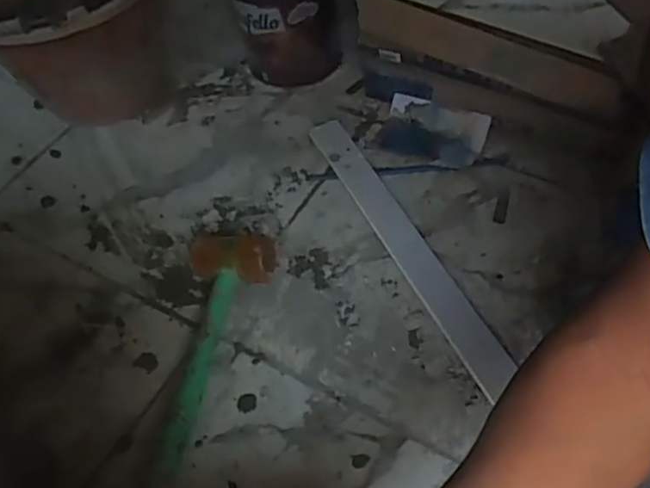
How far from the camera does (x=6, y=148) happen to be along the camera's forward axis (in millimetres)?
991

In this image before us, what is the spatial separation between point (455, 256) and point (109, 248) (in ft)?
1.500

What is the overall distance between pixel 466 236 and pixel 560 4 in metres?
0.332

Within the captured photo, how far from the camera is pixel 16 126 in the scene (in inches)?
40.11

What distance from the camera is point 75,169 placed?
92.0cm

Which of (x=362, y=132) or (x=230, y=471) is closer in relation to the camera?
(x=230, y=471)

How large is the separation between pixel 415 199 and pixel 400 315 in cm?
18.3

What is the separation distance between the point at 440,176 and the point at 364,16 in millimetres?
244

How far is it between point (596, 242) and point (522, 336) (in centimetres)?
15.0

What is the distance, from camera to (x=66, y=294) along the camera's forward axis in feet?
2.638

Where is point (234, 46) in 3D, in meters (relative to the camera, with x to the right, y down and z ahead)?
(-0.147, -0.323, 1.051)

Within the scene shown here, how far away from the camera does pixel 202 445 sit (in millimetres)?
650

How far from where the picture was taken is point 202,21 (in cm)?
118.5

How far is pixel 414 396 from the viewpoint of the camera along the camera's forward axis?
65.4 centimetres

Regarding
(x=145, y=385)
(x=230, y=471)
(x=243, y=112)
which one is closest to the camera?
(x=230, y=471)

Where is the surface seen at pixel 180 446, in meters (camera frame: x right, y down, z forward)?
(-0.151, 0.212, 0.637)

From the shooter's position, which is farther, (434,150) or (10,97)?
(10,97)

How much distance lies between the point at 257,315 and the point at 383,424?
20.7cm

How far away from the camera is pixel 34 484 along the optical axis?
656 millimetres

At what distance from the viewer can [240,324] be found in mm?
739

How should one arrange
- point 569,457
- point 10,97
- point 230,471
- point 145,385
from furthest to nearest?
point 10,97, point 145,385, point 230,471, point 569,457

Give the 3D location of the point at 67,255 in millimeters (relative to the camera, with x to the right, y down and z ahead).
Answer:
(-344, 17, 847)

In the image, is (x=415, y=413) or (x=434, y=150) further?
(x=434, y=150)
